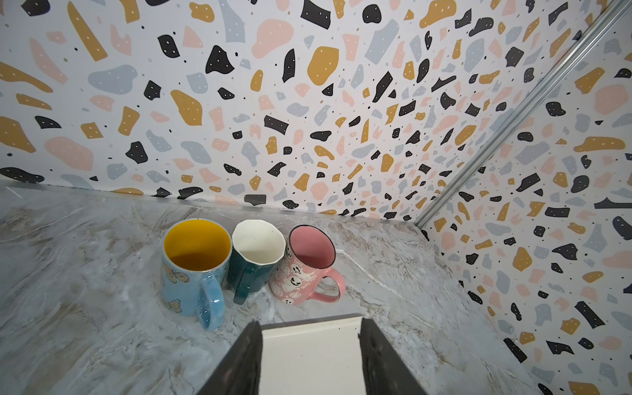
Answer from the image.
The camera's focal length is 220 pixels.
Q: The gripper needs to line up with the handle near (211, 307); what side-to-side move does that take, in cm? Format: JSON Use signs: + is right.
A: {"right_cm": -12.0}
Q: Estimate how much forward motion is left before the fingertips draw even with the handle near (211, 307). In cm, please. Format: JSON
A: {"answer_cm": 13.1}
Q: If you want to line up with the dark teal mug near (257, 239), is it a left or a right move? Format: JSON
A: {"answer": "left"}
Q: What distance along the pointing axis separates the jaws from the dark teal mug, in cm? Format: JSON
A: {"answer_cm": 26.2}
